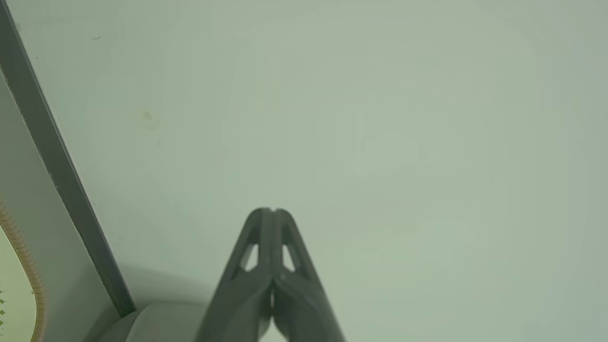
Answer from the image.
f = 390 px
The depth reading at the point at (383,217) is 474 mm.
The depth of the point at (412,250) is 490 mm.
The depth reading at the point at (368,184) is 453 mm.
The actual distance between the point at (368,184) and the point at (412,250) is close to 110 mm.
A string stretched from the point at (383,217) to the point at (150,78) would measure 313 mm.
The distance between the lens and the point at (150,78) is 428 mm.
